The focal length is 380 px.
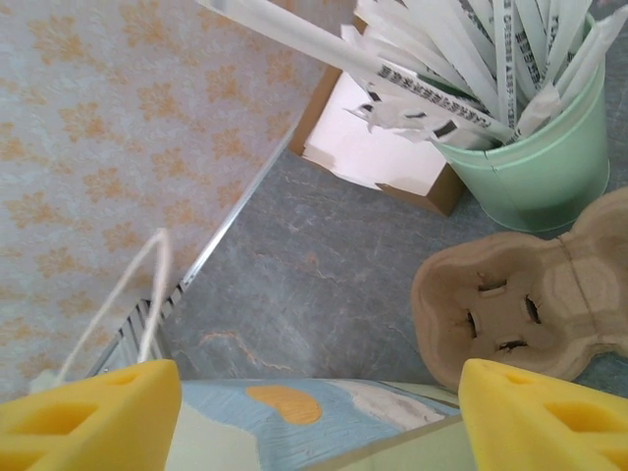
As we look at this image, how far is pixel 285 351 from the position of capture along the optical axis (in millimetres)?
457

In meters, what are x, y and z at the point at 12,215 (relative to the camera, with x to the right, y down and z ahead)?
(-0.398, -0.022, 0.494)

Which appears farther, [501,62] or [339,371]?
[339,371]

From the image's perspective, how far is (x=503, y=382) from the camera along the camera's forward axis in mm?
77

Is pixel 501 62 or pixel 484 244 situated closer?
pixel 501 62

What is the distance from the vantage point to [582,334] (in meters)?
0.223

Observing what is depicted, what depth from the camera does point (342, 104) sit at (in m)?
0.473

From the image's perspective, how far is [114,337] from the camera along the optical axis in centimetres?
69.8

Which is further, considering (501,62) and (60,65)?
(60,65)

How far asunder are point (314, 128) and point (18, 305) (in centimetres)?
51.1

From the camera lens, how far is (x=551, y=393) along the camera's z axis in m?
0.071

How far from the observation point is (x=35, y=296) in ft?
1.884

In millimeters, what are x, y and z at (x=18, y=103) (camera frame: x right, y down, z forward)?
(-341, -147, 433)

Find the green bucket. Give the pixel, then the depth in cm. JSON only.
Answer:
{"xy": [531, 157], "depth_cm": 22.0}

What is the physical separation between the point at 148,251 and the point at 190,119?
0.237m

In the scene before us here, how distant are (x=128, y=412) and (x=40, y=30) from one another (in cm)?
49.7

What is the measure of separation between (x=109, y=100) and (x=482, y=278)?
18.85 inches

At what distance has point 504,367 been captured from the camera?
0.085m
